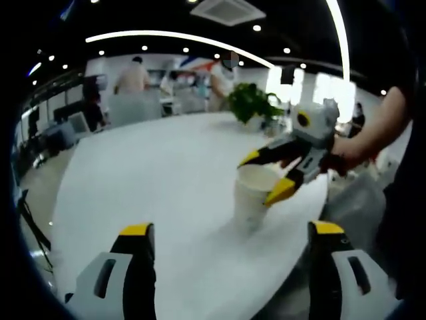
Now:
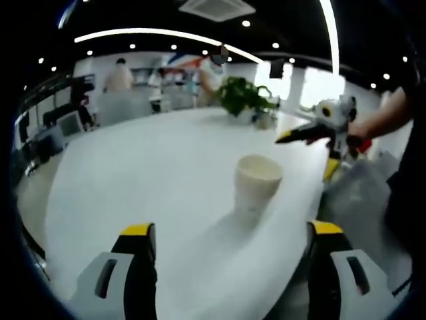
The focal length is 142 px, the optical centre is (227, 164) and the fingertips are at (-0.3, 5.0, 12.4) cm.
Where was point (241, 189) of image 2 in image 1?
[238, 198]
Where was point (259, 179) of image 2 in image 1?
[255, 189]
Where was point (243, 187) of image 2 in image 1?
[241, 196]
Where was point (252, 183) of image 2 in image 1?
[248, 194]
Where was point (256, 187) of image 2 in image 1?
[252, 197]
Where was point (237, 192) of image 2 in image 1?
[236, 200]
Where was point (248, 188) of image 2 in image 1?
[245, 197]
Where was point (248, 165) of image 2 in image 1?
[247, 175]
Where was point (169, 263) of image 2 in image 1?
[170, 264]
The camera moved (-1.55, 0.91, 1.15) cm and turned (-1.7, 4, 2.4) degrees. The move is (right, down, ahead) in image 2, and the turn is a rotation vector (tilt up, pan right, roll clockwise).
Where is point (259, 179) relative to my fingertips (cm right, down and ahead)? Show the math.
Match in image 1: (255, 189)
Lens distortion: small
With the camera's turn undone = (255, 189) rotated by (1.7, -4, -2.4) degrees = (246, 183)
Disparity in x = 246 - 259 = -13 px
Pixels from centre = 246 - 227 = 19 px
Depth = (focal length · move right - pixels from centre · move ahead) / disparity = (142 · (-1.55) - 19 · 1.15) / (-13) = (-220.1 - 21.85) / (-13) = -241.95 / (-13) = 18.6 cm
Right of the camera = (x - centre x) · depth / focal length = (259 - 227) · 18.6 / 142 = 4.2 cm
Down from the camera = (y - centre y) · depth / focal length = (179 - 164) · 18.6 / 142 = 2.0 cm
From the fingertips = (right, down, depth) - fingertips = (4.2, 2.0, 18.6) - (-0.3, 5.0, 12.4) = (4.5, -3.0, 6.2) cm
Would closing now pinch that exact spot? no
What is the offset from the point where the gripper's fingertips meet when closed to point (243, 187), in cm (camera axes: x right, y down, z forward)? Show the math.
Match in image 1: (241, 196)
Lens distortion: small
With the camera's turn undone = (241, 196) rotated by (1.7, -4, -2.4) degrees = (232, 191)
Disparity in x = 232 - 243 = -11 px
Pixels from centre = 232 - 227 = 5 px
Depth = (focal length · move right - pixels from centre · move ahead) / disparity = (142 · (-1.55) - 5 · 1.15) / (-11) = (-220.1 - 5.75) / (-11) = -225.85 / (-11) = 20.5 cm
Right of the camera = (x - centre x) · depth / focal length = (243 - 227) · 20.5 / 142 = 2.3 cm
Down from the camera = (y - centre y) · depth / focal length = (187 - 164) · 20.5 / 142 = 3.3 cm
From the fingertips = (right, down, depth) - fingertips = (2.3, 3.3, 20.5) - (-0.3, 5.0, 12.4) = (2.6, -1.7, 8.1) cm
Would closing now pinch that exact spot? no
